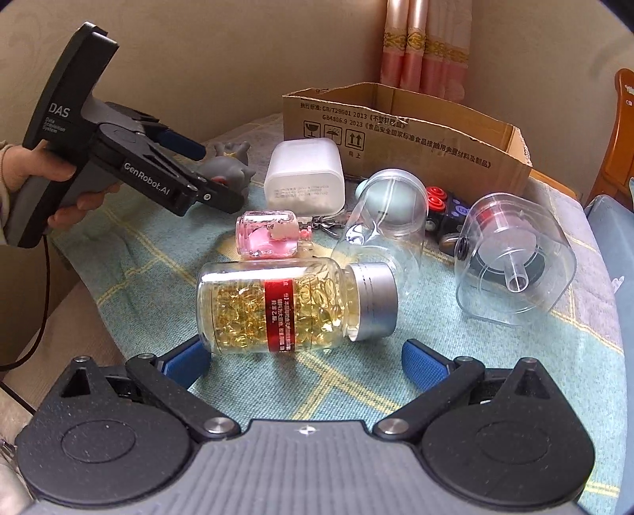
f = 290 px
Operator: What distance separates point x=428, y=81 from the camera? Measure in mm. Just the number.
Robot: 661
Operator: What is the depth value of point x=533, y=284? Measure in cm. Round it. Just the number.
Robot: 14
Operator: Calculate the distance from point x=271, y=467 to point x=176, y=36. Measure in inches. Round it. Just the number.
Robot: 18
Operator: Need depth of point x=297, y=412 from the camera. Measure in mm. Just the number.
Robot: 127
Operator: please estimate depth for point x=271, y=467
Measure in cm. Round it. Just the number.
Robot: 4
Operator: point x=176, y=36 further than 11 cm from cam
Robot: Yes
